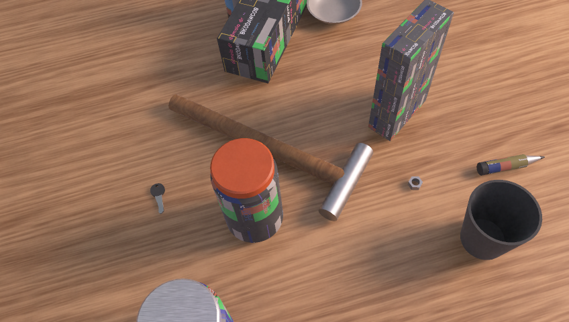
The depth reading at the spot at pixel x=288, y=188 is 68.1 cm.
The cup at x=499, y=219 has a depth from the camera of 62.6 cm.
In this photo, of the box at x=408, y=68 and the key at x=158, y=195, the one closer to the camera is the box.
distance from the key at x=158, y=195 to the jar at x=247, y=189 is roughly 20.5 cm
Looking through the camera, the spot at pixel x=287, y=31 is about 78.5 cm away.
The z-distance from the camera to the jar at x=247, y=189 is 52.4 cm.
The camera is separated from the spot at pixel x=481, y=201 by 60.7 cm.
